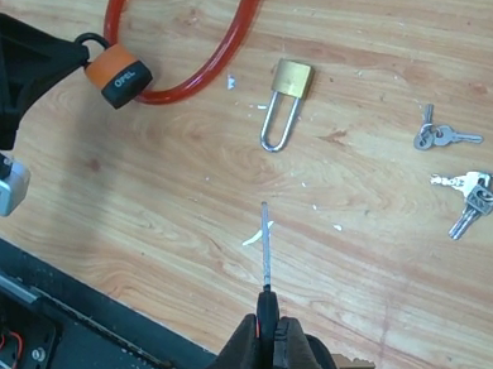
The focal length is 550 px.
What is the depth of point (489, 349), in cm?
36.6
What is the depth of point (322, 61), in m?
0.434
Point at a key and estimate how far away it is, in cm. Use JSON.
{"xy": [448, 135], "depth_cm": 38.4}
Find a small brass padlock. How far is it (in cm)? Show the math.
Location: (295, 72)
Endpoints: (268, 151), (298, 62)
Size in the image = sqrt((298 - 268)**2 + (151 - 62)**2) = 94 px
Real size ~ 7.4 cm
Depth = focal length * real size / size in the image = 550 * 7.4 / 94 = 43.3 cm
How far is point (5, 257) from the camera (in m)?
0.629
